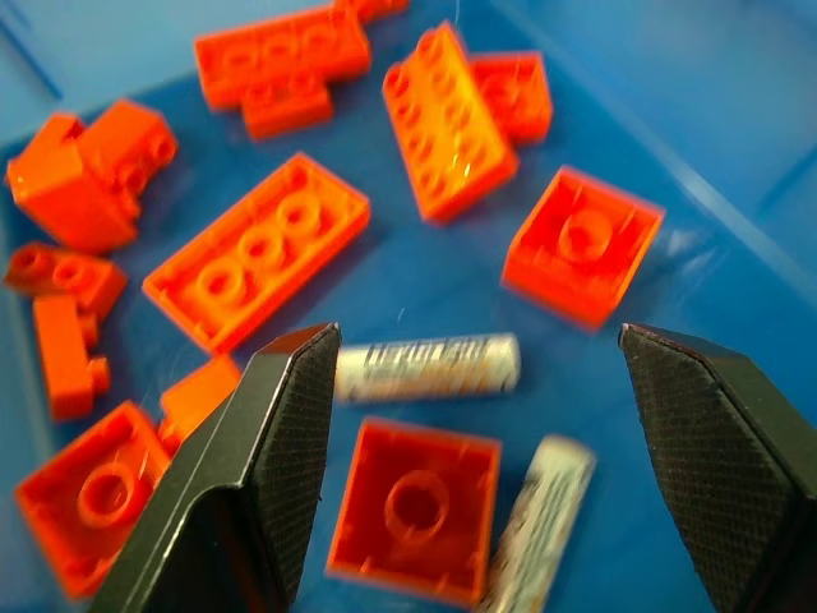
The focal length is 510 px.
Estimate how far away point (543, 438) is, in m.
0.129
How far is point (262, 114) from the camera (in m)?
0.175
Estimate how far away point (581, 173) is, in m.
0.168
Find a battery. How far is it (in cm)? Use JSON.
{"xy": [428, 365], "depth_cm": 13.2}
